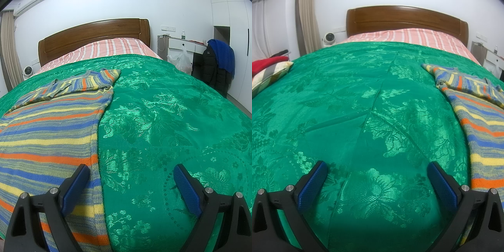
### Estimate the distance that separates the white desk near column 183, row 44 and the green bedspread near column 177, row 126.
approx 1617 millimetres

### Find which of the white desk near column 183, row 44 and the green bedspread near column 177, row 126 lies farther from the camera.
The white desk is deeper.

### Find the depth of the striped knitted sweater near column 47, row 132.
That's 145 millimetres.

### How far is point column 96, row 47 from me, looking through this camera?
1230 millimetres or so.

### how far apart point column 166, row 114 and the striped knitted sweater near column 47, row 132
I get 175 millimetres.

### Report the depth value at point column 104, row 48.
Close to 1195 millimetres.

